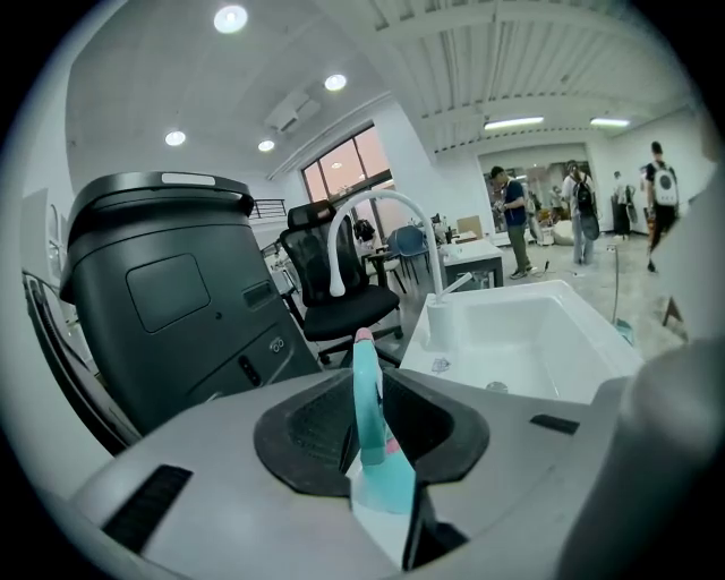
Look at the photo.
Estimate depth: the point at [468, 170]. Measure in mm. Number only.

3359

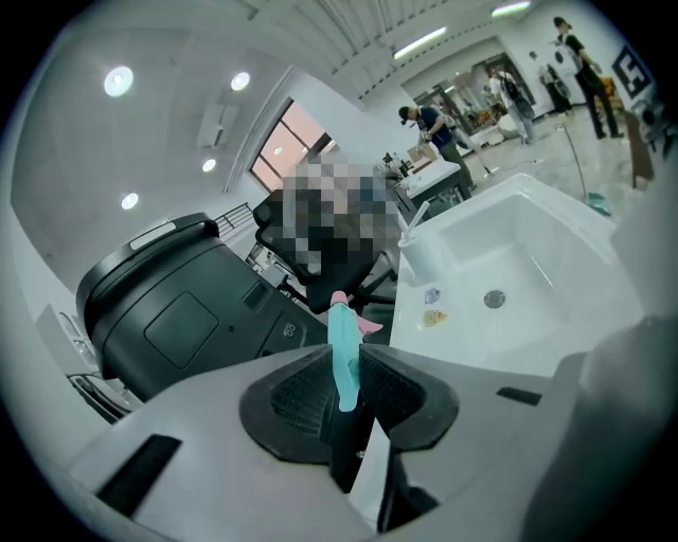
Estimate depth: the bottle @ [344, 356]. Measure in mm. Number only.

112

